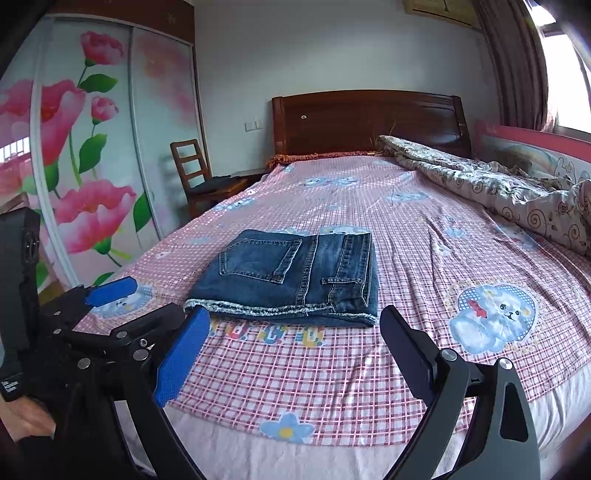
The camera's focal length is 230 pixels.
1. Which is farther out, the point at <286, 252> or the point at <443, 188>?
The point at <443, 188> is the farther one.
2. Distance, the point at <137, 360> to the point at <286, 252>? Roughly is fine.
The distance is about 35 centimetres.
3. Depth-wise, the point at <169, 219> or the point at <262, 373>: which comes first?
The point at <262, 373>, I think.
4. What's the distance to the point at <220, 60> from the camera position? Roughly is fine.
166 centimetres, roughly.
